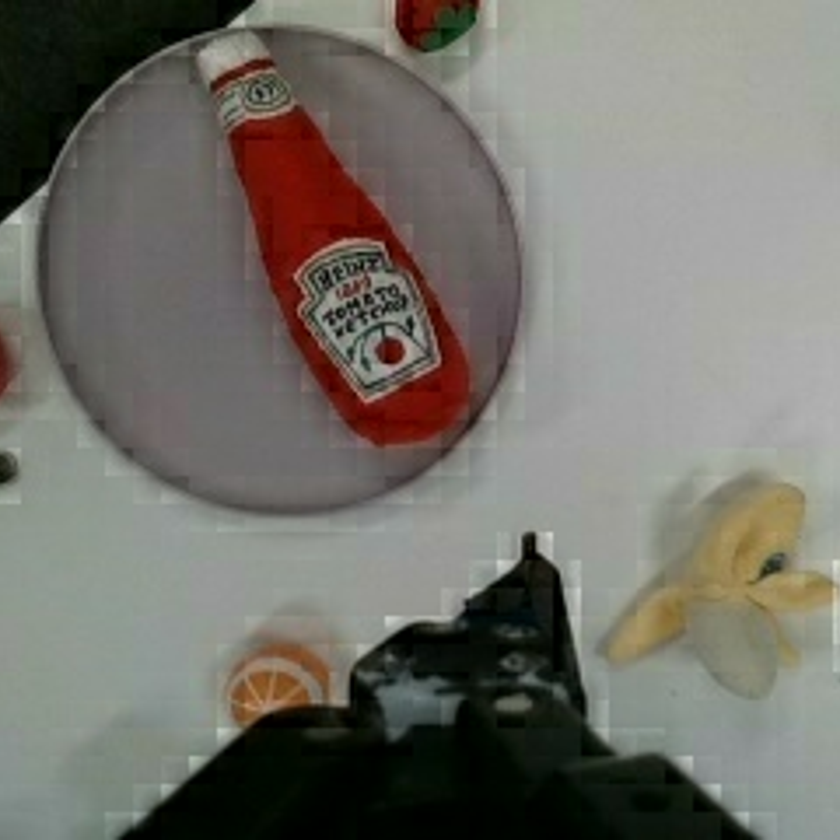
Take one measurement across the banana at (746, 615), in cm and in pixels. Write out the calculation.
True size ≈ 7.6 cm
Opposite edges: (692, 562), (795, 662)
Apparent size = √((795 - 692)² + (662 - 562)²) = 144 px
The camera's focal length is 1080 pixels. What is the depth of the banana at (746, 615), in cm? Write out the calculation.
Depth = focal length × true size / apparent size = 1080 × 7.6 / 144 = 57.0 cm
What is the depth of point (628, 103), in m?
0.567
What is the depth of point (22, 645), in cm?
54.8
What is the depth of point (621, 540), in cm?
56.3
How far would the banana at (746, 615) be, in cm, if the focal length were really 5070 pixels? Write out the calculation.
Depth = focal length × true size / apparent size = 5070 × 7.6 / 144 = 267.6 cm
